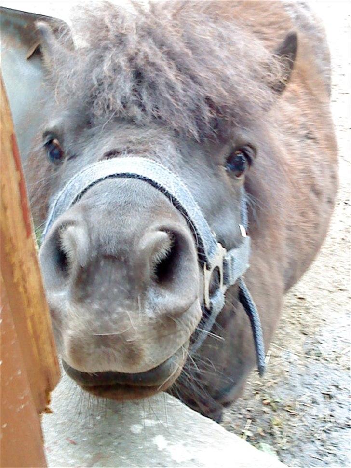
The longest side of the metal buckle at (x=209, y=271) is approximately 0.055 meters.
